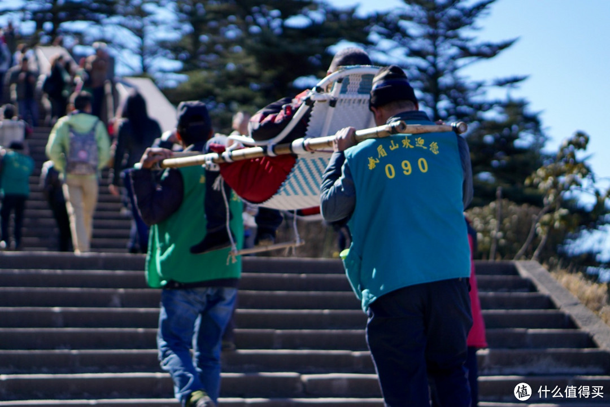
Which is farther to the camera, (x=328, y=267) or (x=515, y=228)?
(x=515, y=228)

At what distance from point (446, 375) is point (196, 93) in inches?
966

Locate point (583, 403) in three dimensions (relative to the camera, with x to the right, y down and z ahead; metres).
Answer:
(2.48, 1.78, 7.43)

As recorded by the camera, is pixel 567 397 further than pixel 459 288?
Yes

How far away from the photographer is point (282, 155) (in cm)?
466

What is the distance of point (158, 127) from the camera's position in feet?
37.6

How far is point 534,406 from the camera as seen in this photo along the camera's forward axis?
723cm

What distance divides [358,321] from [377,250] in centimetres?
481

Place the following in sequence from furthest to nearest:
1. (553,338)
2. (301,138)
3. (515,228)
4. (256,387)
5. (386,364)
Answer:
(515,228) → (553,338) → (256,387) → (301,138) → (386,364)

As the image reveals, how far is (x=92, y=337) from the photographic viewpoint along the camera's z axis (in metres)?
7.51

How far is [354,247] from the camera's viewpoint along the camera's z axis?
3.86 m

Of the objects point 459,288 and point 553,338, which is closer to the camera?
point 459,288

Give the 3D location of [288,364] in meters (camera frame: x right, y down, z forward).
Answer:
(-0.15, 1.47, 7.56)

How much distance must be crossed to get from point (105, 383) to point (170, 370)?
7.34 feet

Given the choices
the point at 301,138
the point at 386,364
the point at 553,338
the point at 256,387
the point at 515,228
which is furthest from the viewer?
the point at 515,228

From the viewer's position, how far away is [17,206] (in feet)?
36.2

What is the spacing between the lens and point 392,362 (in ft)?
12.1

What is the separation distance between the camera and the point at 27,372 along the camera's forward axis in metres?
7.00

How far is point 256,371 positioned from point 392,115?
4.14 meters

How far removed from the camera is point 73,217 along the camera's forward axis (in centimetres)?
975

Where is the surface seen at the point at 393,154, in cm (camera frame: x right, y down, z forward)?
(40, -22, 376)

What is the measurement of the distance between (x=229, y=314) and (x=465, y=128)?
2.09 metres

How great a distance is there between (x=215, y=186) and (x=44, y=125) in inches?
547
